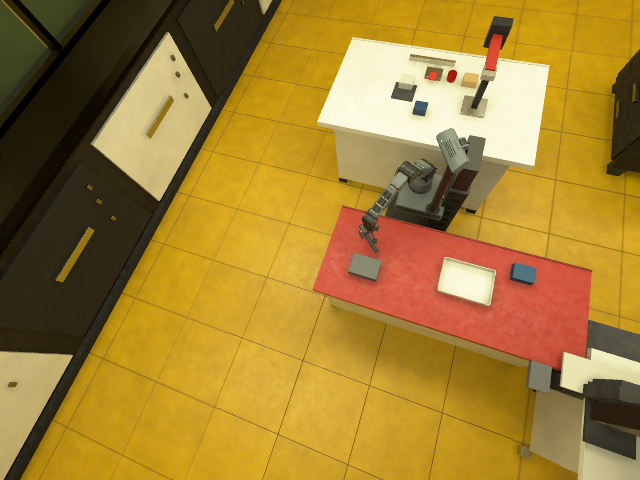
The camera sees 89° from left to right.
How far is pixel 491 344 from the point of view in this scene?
1855 mm

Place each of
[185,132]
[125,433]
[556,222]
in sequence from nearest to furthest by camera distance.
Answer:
[125,433], [556,222], [185,132]

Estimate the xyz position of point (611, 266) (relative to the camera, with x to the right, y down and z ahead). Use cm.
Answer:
(235.5, 21.4, 265.2)

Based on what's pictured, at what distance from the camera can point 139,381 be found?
8.934 feet

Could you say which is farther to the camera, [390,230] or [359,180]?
[359,180]

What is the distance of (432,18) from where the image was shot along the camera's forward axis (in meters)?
3.881

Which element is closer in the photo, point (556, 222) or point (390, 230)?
point (390, 230)

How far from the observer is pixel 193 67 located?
3.180 meters

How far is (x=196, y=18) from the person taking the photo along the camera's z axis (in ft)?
9.869

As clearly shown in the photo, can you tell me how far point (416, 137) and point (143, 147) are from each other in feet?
7.431

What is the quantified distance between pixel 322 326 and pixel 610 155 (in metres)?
3.042

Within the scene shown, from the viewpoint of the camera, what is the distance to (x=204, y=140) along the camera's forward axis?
3563mm

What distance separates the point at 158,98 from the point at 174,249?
134.9 centimetres

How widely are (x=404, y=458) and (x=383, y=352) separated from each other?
2.362 ft

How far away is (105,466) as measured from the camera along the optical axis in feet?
8.265

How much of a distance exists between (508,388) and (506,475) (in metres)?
0.554

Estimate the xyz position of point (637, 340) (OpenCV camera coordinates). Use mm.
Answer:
(1887, 597, 1951)

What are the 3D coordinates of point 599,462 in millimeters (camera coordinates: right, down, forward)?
(1358, 1081, 1596)

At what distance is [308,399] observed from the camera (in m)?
2.536

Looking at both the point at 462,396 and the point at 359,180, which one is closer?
the point at 462,396

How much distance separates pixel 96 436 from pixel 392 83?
3588 millimetres

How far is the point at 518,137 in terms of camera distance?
218.3 centimetres

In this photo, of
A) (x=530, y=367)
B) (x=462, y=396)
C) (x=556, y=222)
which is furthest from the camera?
(x=556, y=222)
